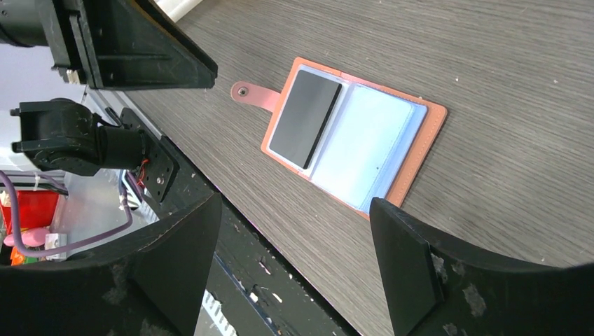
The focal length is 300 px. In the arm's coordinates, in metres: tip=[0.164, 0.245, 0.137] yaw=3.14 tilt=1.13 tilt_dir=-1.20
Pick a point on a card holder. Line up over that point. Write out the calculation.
Card holder: at (351, 132)
Where the gripper would land: (387, 204)
Error right in the picture ~ -0.025 m
Error up in the picture ~ 0.061 m
Picture right, in the arm's axes = (cos(yaw), sin(yaw)) = (cos(3.14), sin(3.14)) = (-1.000, 0.002)
Picture up, in the arm's axes = (-sin(yaw), cos(yaw)) = (-0.002, -1.000)
Move = error right * picture right + error up * picture up = -0.025 * (-1.000, 0.002) + 0.061 * (-0.002, -1.000) = (0.025, -0.061) m
Target = tip + move = (0.164, 0.245) + (0.025, -0.061) = (0.189, 0.184) m
Length of the move = sqrt(0.025**2 + (-0.061)**2) = 0.066 m
Lined up to begin with (within 0.02 m)? 0.066 >= 0.02, so no
